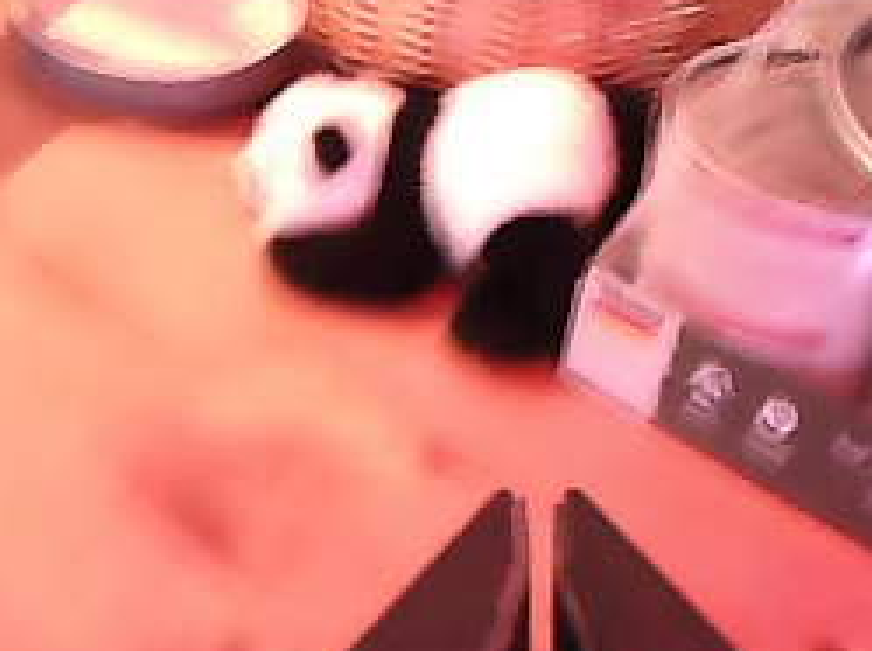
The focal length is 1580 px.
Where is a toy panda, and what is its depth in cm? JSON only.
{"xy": [386, 190], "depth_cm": 61.7}
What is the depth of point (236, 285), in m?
0.613
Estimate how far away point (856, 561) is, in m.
0.551
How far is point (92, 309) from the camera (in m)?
0.588
